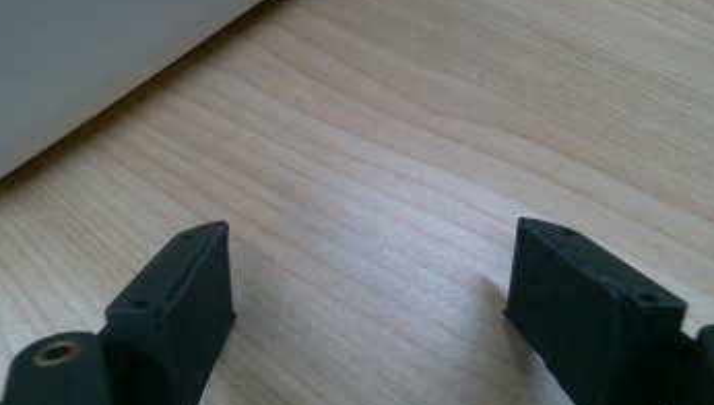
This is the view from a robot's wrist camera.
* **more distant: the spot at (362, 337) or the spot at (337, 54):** spot at (337, 54)
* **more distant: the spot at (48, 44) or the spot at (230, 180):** spot at (230, 180)
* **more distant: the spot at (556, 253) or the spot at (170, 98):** spot at (170, 98)
